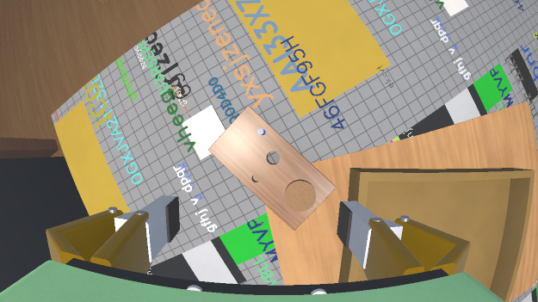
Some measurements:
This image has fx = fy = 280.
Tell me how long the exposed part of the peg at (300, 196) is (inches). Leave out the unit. 0.4
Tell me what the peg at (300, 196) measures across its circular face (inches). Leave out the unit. 1.3
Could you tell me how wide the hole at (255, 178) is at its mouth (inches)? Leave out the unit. 0.3
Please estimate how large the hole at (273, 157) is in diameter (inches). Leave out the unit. 0.6
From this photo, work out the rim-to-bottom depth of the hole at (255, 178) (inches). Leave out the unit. 0.4
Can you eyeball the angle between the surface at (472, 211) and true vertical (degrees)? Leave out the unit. 90
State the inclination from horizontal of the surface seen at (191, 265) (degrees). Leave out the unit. 0
